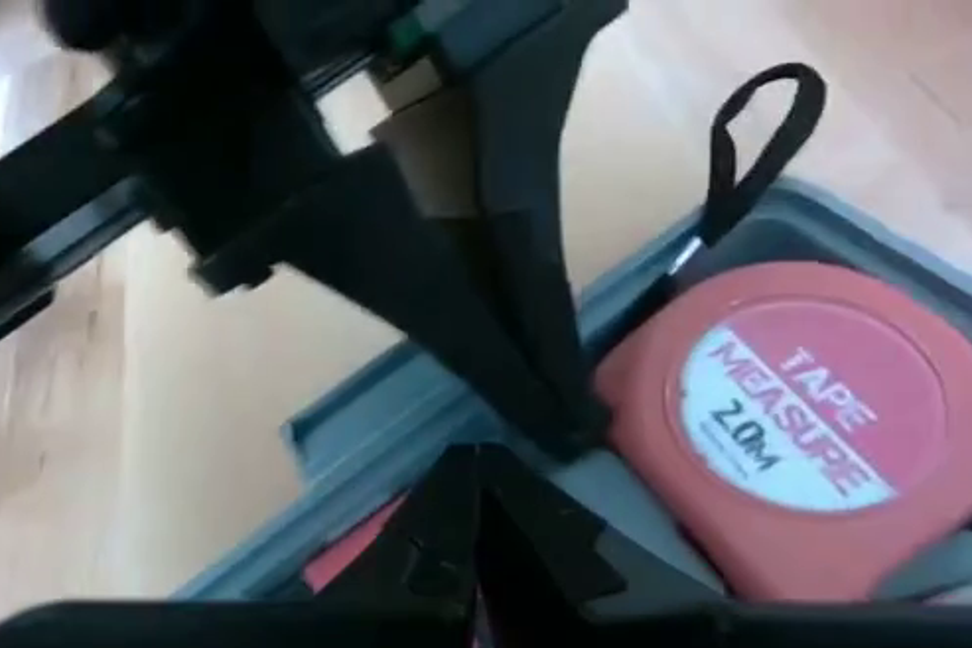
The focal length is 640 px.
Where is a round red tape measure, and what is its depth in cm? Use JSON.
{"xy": [805, 400], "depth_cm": 12.1}
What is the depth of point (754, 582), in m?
0.112
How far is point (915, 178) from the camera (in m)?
0.151
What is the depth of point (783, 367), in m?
0.125
